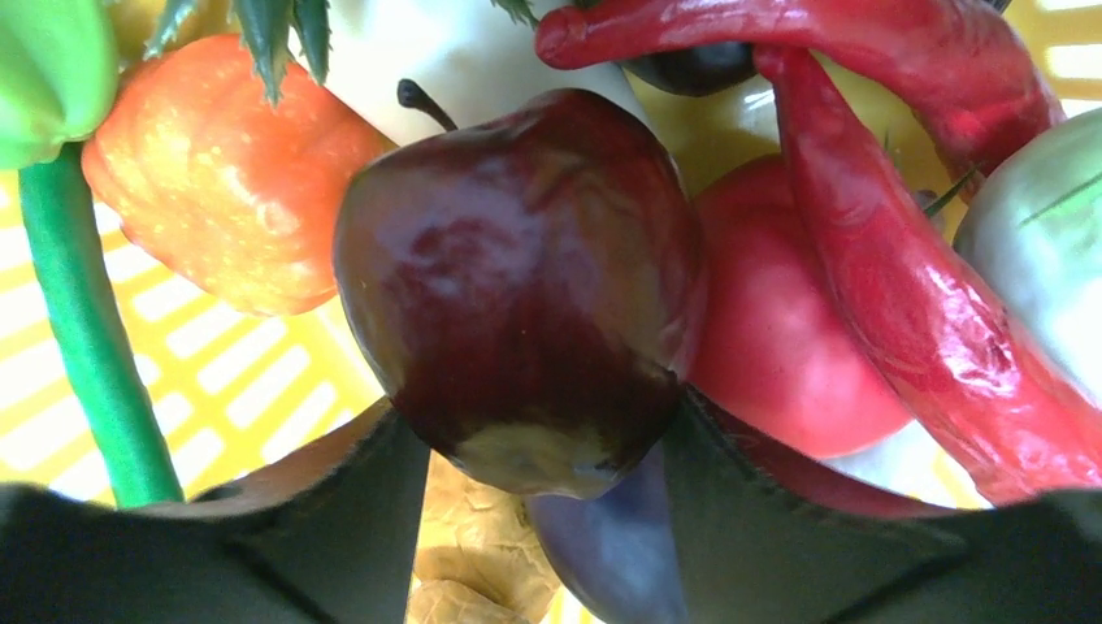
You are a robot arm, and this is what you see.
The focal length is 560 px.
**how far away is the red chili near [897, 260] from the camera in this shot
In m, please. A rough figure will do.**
0.10 m

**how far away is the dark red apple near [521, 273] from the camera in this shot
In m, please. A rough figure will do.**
0.09 m

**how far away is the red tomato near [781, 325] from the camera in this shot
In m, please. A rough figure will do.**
0.13 m

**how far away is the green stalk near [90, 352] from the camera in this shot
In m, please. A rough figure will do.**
0.15 m

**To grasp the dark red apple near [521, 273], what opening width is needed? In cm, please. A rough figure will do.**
7 cm

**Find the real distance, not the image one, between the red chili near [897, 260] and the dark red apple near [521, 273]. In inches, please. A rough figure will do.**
3 in

